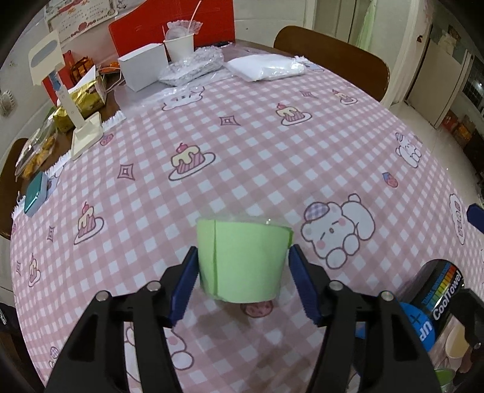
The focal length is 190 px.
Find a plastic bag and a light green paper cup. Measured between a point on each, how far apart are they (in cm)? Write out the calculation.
Plastic bag: at (207, 59), depth ≈ 28.6 cm
Light green paper cup: at (241, 257), depth ≈ 9.2 cm
Difference across the image ≈ 32.0 cm
Depth difference = 28.6 − 9.2 = 19.4 cm
Distance = √(difference across the image² + depth difference²) = √(32.0² + 19.4²) = 37.4 cm
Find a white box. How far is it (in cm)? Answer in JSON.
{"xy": [142, 66], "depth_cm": 27.0}
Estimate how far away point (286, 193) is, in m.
0.173
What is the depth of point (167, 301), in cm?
6.8
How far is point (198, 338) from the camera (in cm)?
11.3
